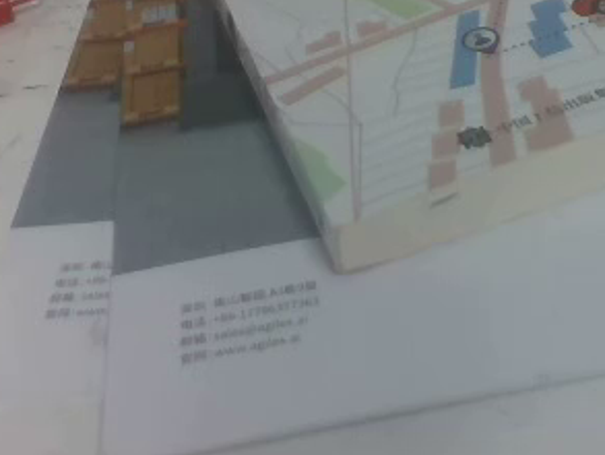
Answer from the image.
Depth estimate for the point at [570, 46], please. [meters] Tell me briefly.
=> Roughly 0.323 meters from the viewpoint.
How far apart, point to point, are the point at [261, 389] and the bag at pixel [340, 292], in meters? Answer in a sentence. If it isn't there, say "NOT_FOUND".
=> NOT_FOUND
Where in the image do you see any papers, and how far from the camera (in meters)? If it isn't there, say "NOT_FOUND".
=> [533, 292], 0.293 meters
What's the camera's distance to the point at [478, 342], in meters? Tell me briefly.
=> Looks like 0.285 meters.
